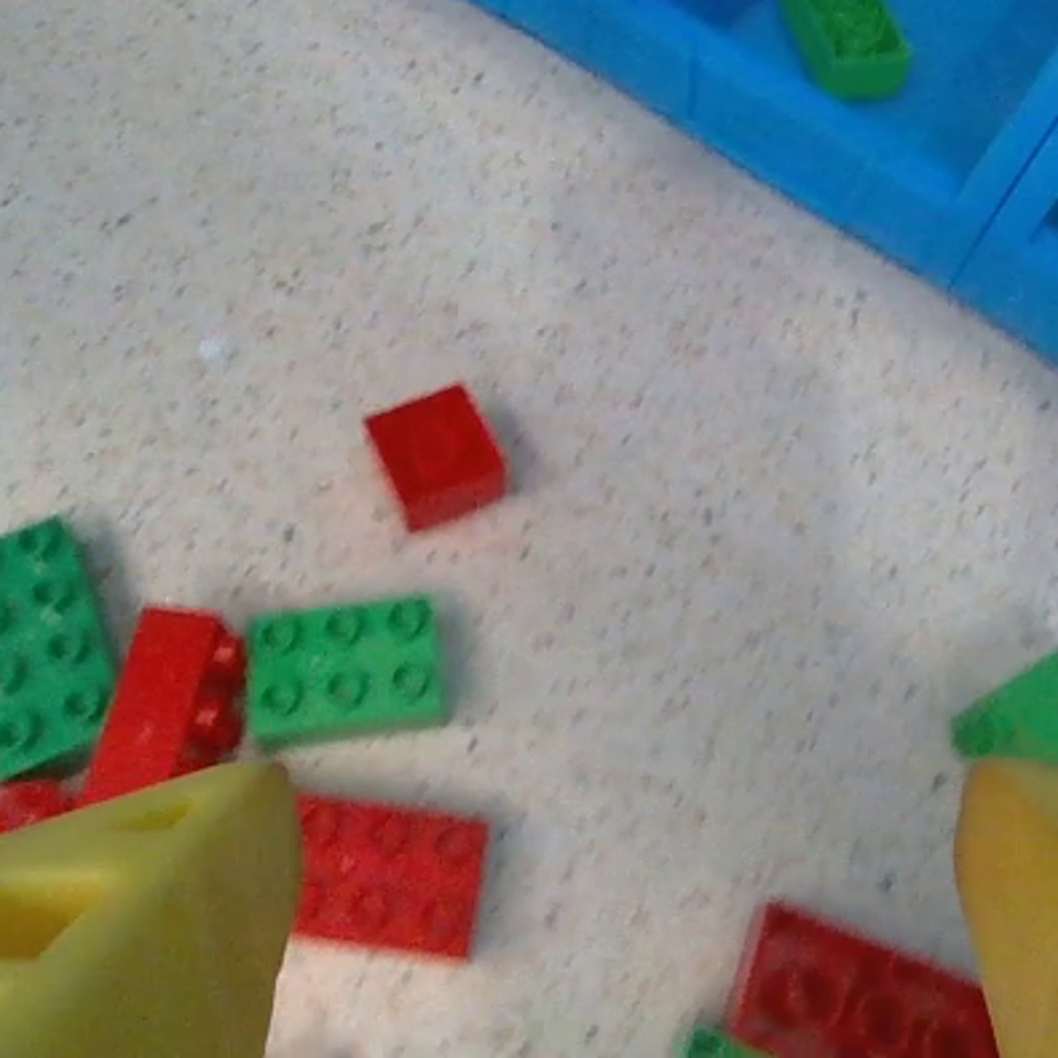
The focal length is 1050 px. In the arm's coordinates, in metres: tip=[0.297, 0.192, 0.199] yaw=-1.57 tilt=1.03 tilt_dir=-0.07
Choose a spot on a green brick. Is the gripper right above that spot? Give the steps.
Green brick: at (336, 670)
Where the gripper would land: (545, 987)
Error right in the image ≈ -0.055 m
Error up in the image ≈ 0.069 m
Image right, in the arm's axes = (cos(yaw), sin(yaw)) = (cos(-1.57), sin(-1.57)) = (0.001, -1.000)
Image up, in the arm's axes = (-sin(yaw), cos(yaw)) = (1.000, 0.001)
Move = error right × image right + error up × image up = -0.055 × (0.001, -1.000) + 0.069 × (1.000, 0.001) = (0.069, 0.055) m
Target = tip + move = (0.297, 0.192) + (0.069, 0.055) = (0.366, 0.247) m
Distance to move = √(0.069² + 0.055²) = 0.088 m
Lined up (within 0.02 m)? 0.088 ≥ 0.02, so no
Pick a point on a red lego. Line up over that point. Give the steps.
Red lego: at (443, 467)
Where the gripper would land: (545, 987)
Error right in the image ≈ -0.033 m
Error up in the image ≈ 0.128 m
Image right, in the arm's axes = (cos(yaw), sin(yaw)) = (cos(-1.57), sin(-1.57)) = (0.001, -1.000)
Image up, in the arm's axes = (-sin(yaw), cos(yaw)) = (1.000, 0.001)
Move = error right × image right + error up × image up = -0.033 × (0.001, -1.000) + 0.128 × (1.000, 0.001) = (0.128, 0.033) m
Target = tip + move = (0.297, 0.192) + (0.128, 0.033) = (0.425, 0.225) m
Distance to move = √(0.128² + 0.033²) = 0.132 m
Lined up already (within 0.02 m)? 0.132 ≥ 0.02, so no
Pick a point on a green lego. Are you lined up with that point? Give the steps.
Green lego: at (28, 622)
Where the gripper would land: (545, 987)
Error right in the image ≈ -0.135 m
Error up in the image ≈ 0.080 m
Image right, in the arm's axes = (cos(yaw), sin(yaw)) = (cos(-1.57), sin(-1.57)) = (0.001, -1.000)
Image up, in the arm's axes = (-sin(yaw), cos(yaw)) = (1.000, 0.001)
Move = error right × image right + error up × image up = -0.135 × (0.001, -1.000) + 0.080 × (1.000, 0.001) = (0.080, 0.135) m
Target = tip + move = (0.297, 0.192) + (0.080, 0.135) = (0.377, 0.327) m
Distance to move = √(0.080² + 0.135²) = 0.157 m
Lined up (within 0.02 m)? 0.157 ≥ 0.02, so no
